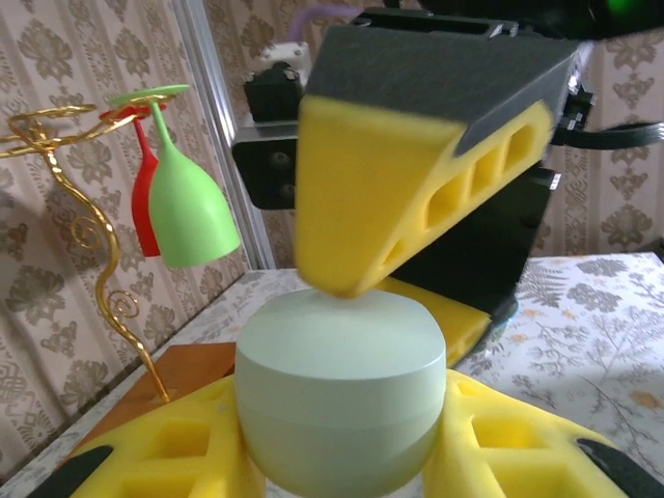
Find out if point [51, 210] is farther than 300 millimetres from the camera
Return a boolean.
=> true
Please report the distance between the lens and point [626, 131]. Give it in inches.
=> roughly 6 inches
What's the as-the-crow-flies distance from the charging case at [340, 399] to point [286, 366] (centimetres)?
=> roughly 1 centimetre
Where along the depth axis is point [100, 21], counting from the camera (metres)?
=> roughly 0.58 metres
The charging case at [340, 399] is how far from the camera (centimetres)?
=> roughly 6 centimetres
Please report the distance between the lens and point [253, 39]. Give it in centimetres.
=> roughly 72 centimetres
